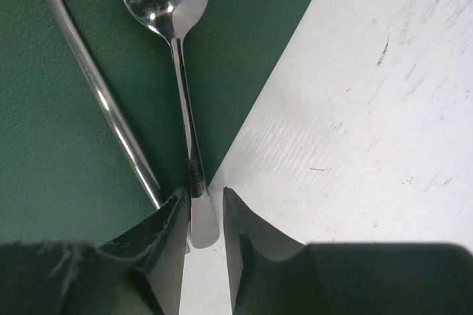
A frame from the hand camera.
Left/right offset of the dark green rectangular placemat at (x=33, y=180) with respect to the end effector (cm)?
Should be 8 cm to the left.
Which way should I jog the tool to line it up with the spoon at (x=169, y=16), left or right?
Easy: left.
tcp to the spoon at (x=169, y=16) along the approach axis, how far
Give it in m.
It's 0.04 m.
